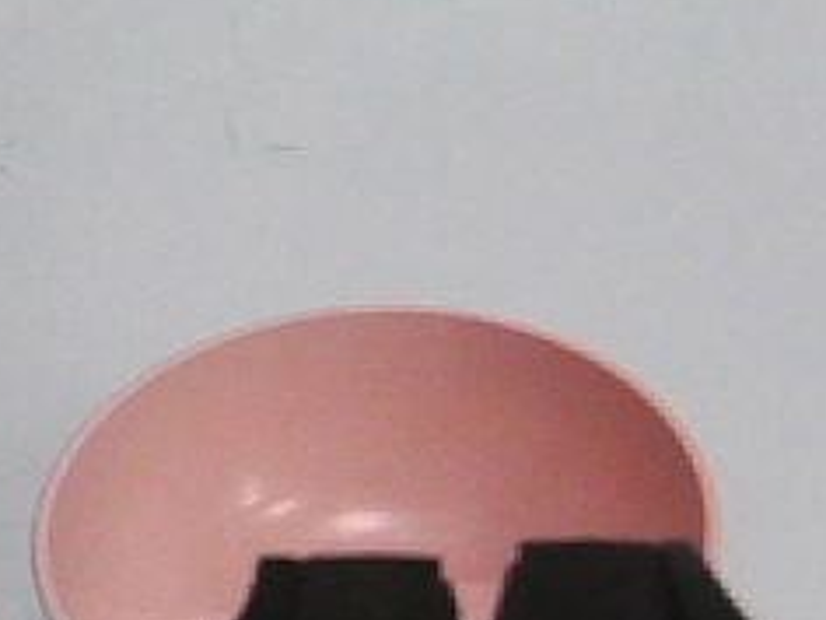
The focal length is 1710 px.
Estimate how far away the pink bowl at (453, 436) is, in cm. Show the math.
Actual size ≈ 14.1 cm
Opposite edges: (44, 591), (660, 403)
Size in the image = √((660 − 44)² + (591 − 403)²) = 644 px
Distance = focal length × actual size / size in the image = 1710 × 14.1 / 644 = 37.4 cm
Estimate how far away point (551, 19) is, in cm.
67.1
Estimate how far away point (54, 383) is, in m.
0.476
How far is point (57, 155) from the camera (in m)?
0.583
